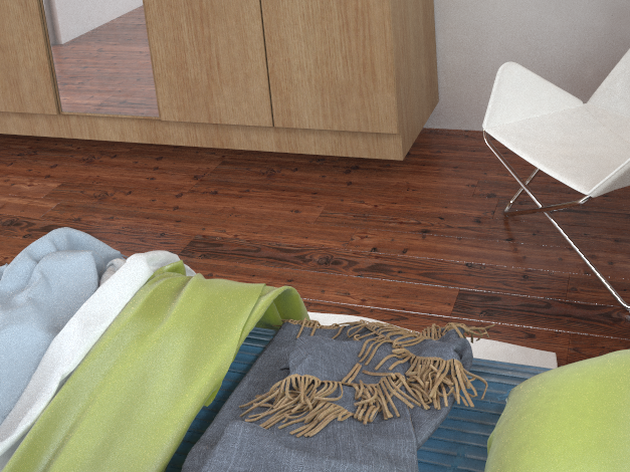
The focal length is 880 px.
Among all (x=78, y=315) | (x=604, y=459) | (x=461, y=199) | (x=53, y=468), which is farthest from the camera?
(x=461, y=199)

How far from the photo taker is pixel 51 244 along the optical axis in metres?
2.01

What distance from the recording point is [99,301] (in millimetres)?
1782

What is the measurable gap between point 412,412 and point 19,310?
0.80 meters

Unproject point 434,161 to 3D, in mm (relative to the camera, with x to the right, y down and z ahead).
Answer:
(430, -265, 3175)

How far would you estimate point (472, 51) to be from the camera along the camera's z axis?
3.23m

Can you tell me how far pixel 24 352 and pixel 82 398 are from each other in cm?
23

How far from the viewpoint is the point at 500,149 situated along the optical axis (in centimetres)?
321

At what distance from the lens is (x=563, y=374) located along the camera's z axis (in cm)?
138

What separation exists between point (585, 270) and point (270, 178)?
3.87 feet

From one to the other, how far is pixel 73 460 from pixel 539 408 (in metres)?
0.70

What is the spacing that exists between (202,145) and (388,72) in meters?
0.79

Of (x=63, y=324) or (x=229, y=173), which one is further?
(x=229, y=173)

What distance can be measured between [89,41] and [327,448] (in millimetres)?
2140

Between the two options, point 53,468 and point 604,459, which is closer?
point 604,459

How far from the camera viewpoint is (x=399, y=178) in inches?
121

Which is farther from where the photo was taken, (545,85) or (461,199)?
(461,199)

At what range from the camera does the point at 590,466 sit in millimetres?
1177

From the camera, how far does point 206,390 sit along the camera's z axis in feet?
5.15

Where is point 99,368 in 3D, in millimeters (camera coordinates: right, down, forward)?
(-375, 221, 1636)

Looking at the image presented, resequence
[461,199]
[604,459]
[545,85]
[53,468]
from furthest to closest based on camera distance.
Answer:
[461,199] > [545,85] > [53,468] > [604,459]

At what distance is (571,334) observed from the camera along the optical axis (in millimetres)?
2235

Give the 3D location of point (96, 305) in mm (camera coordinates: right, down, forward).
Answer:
(-418, 127, 1773)
